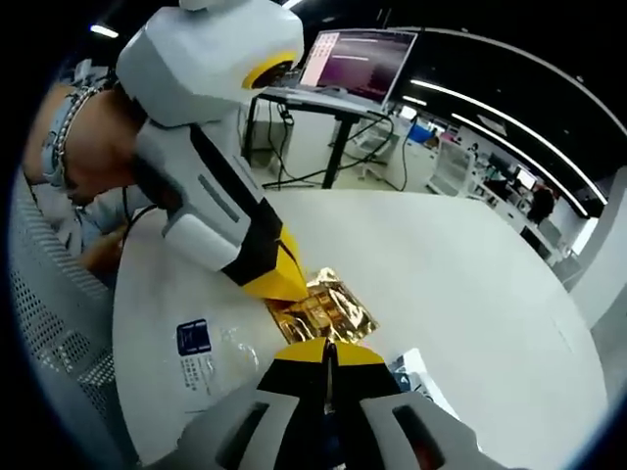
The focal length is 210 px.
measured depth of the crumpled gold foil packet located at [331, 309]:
14.3 cm
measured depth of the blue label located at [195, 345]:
9.3 cm
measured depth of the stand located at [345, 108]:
32.0 cm
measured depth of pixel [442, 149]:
160.3 cm
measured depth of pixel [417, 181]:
232.2 cm
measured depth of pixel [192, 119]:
6.3 cm
